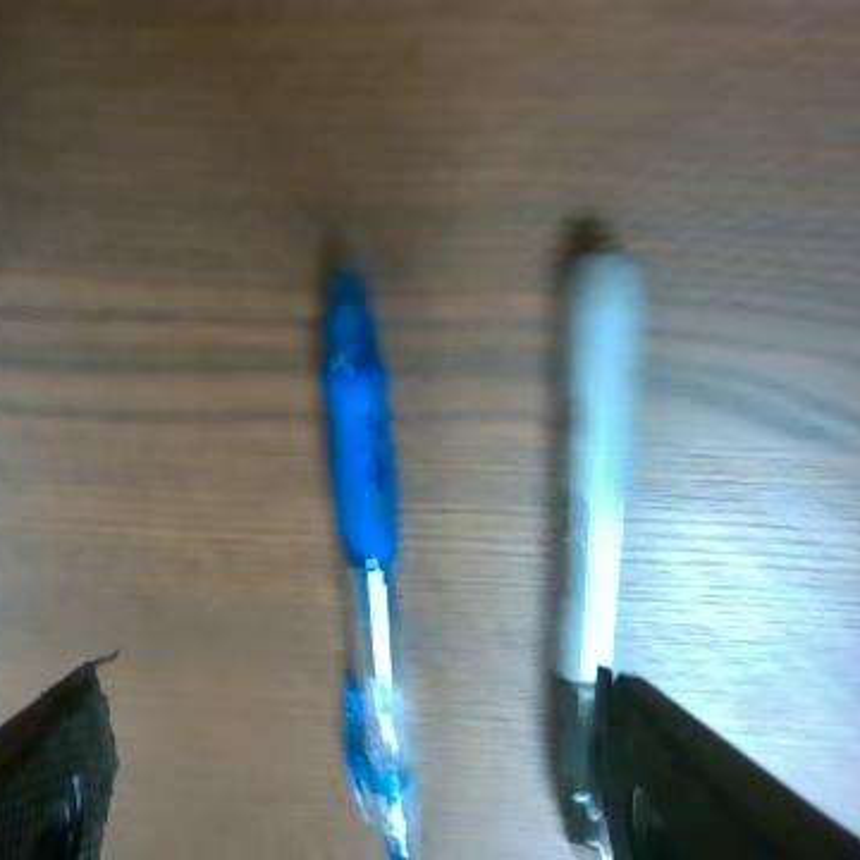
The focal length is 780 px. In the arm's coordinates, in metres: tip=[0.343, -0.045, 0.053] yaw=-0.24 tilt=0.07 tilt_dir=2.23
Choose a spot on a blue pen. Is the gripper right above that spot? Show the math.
Blue pen: pixel (361, 462)
Going straight down, the gripper lands at: (376, 500)
Error right in the image ~ -0.003 m
Error up in the image ~ 0.008 m
Image right, in the arm's axes = (cos(yaw), sin(yaw)) = (cos(-0.24), sin(-0.24)) = (0.971, -0.238)
Image up, in the arm's axes = (-sin(yaw), cos(yaw)) = (0.238, 0.971)
Move = error right * image right + error up * image up = -0.003 * (0.971, -0.238) + 0.008 * (0.238, 0.971) = (-0.001, 0.008) m
Target = tip + move = (0.343, -0.045) + (-0.001, 0.008) = (0.342, -0.037) m
Length of the move = sqrt((-0.001)**2 + 0.008**2) = 0.008 m
Lined up (within 0.02 m)? 0.008 < 0.02, so yes
